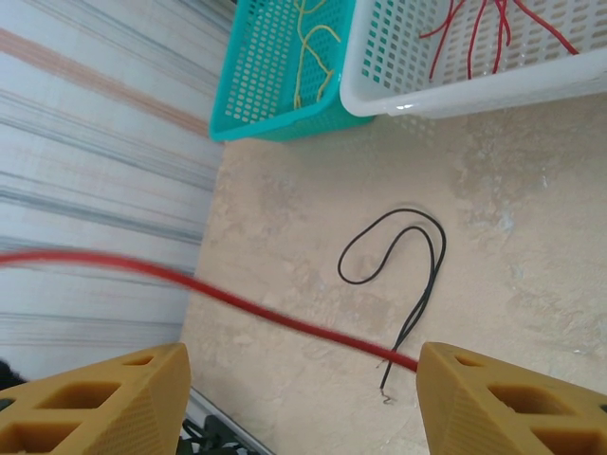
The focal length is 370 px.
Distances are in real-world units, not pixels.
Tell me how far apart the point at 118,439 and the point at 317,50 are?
60.4cm

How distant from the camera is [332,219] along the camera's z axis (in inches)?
18.76

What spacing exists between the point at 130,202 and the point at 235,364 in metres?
0.36

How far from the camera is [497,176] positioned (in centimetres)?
33.7

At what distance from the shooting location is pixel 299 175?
0.55m

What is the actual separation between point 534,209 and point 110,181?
2.130 feet

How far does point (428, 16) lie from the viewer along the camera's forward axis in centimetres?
40.1

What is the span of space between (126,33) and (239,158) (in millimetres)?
304

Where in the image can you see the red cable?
(285, 318)

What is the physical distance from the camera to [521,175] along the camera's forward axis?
32.2 centimetres

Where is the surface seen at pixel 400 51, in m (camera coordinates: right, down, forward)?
(0.103, -0.179, 0.383)

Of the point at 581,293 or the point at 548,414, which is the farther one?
the point at 581,293

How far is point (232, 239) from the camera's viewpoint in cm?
64.0

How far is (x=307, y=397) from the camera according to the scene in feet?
1.45

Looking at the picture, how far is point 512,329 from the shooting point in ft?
0.99

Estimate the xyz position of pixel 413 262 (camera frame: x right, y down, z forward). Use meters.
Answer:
(0.114, 0.038, 0.380)

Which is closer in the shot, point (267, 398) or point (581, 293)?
point (581, 293)

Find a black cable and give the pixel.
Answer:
(432,269)

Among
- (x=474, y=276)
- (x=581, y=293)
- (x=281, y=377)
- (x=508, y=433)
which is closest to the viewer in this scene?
(x=508, y=433)
